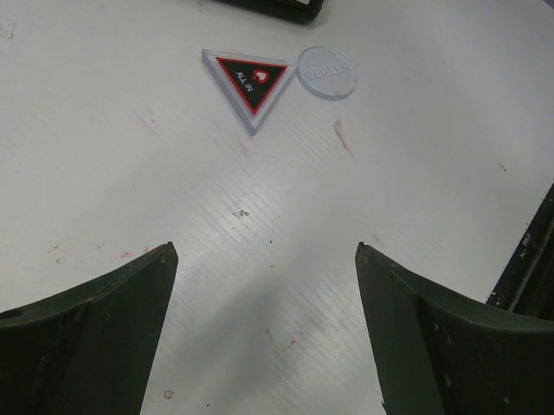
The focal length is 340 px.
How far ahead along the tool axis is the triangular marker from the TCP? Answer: 5.6 in
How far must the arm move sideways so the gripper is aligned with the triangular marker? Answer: left by 0.5 in
